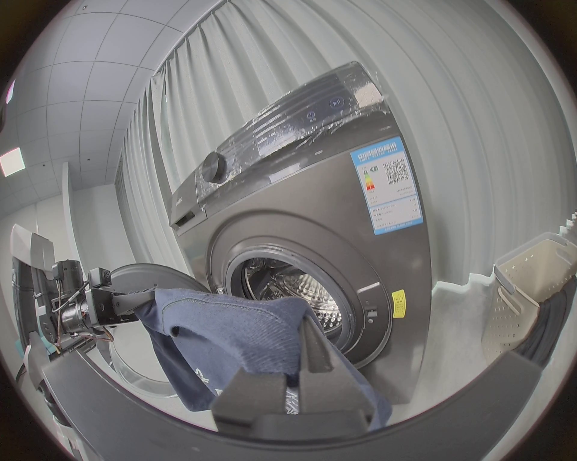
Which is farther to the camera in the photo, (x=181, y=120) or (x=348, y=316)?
(x=181, y=120)

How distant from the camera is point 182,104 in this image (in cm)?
96.0

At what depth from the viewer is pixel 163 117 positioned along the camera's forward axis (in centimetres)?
105.6

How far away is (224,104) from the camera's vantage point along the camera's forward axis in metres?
0.821

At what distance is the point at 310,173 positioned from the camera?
204 mm

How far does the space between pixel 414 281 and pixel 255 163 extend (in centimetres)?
29.4

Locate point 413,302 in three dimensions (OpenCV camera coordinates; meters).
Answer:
(0.189, 0.111, 0.185)

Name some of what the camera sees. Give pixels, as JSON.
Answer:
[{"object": "dark garment", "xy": [547, 324]}]

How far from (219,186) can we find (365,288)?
0.309 m

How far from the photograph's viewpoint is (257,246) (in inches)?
11.56

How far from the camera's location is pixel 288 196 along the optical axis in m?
0.229

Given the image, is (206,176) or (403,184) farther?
(206,176)

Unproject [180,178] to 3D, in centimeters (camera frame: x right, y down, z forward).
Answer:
(-93.7, -44.9, 114.1)

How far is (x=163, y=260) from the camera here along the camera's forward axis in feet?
5.489

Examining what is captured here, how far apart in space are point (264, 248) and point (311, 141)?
0.194 meters

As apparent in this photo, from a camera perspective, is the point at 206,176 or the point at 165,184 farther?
the point at 165,184

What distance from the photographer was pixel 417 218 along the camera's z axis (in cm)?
16.1

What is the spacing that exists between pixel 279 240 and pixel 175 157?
4.747 feet
